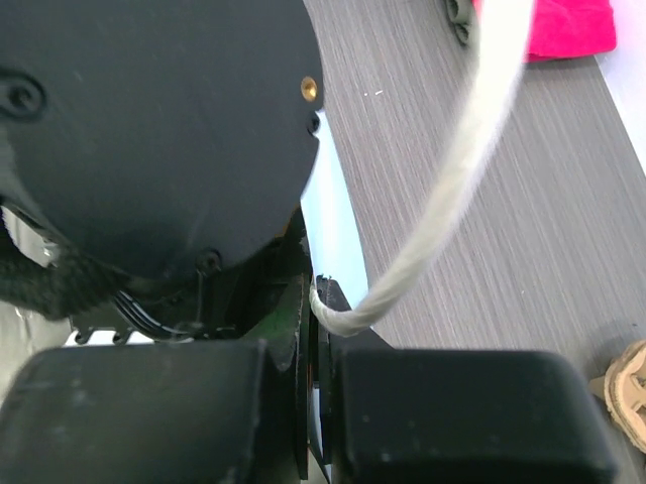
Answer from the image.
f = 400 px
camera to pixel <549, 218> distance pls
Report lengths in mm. 498 mm.
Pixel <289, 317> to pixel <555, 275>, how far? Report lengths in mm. 478 mm.
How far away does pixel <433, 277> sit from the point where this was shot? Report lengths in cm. 44.3 cm.
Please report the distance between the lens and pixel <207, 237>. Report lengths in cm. 8.0 cm.
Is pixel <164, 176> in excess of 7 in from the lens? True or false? False.
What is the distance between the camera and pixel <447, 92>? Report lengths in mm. 506 mm.
